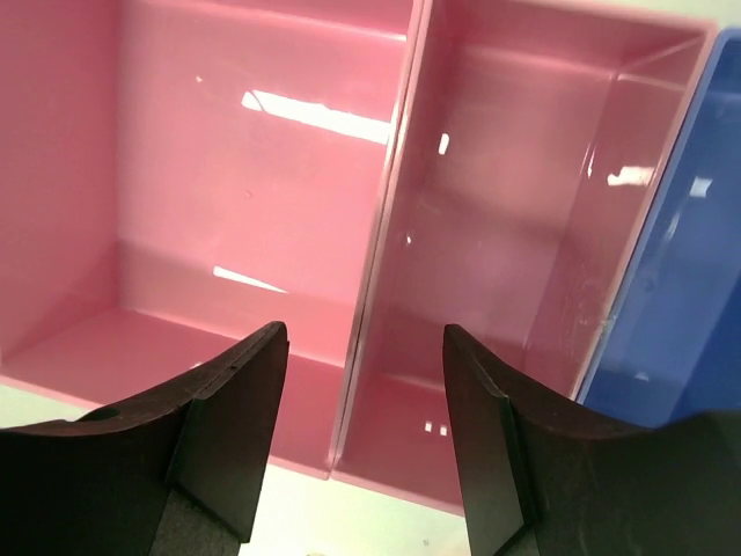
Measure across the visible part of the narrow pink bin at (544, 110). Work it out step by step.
Real size ≈ 7.1 cm
Edges: (382, 227), (620, 274)
Size in pixels = sqrt((620 - 382)^2 + (274 - 227)^2) = 243 px
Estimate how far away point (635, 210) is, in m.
0.129
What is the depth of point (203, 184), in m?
0.219
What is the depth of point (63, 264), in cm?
20.5
